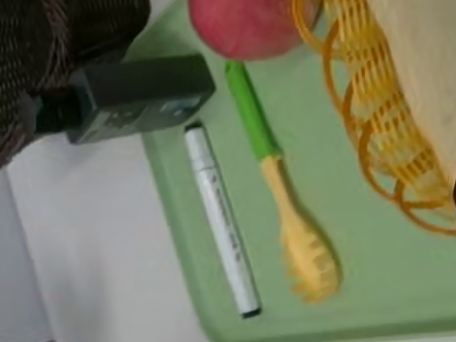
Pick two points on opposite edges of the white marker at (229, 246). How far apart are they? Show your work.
Real size ≈ 14.9 cm
Opposite edges: (192, 125), (251, 316)
Apparent size = √((251 − 192)² + (316 − 125)²) = 200 px
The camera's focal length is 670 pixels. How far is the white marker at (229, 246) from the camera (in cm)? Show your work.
Distance from the camera = focal length × real size ÷ apparent size = 670 × 14.9 ÷ 200 = 49.9 cm
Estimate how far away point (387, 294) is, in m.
0.389
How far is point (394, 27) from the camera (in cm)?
29.8
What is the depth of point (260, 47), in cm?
37.5
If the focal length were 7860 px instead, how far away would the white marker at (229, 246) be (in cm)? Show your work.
Distance from the camera = focal length × real size ÷ apparent size = 7860 × 14.9 ÷ 200 = 585.6 cm
